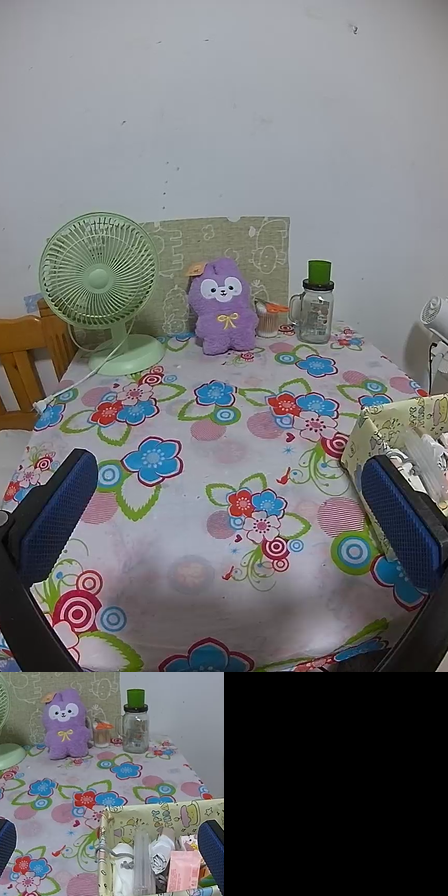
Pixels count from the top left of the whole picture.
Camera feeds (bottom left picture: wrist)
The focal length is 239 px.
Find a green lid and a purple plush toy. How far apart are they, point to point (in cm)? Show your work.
Green lid: at (136, 698), depth ≈ 66.4 cm
Purple plush toy: at (67, 724), depth ≈ 69.9 cm
Difference in the image plane ≈ 21.4 cm
Depth difference = 69.9 - 66.4 = 3.5 cm
Total distance = √(difference in the image plane² + depth difference²) = √(21.4² + 3.5²) = 21.7 cm
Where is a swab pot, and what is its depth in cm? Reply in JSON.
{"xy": [101, 734], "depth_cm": 75.7}
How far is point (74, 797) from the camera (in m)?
0.534
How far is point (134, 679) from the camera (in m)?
0.774
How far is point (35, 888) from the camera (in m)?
0.316
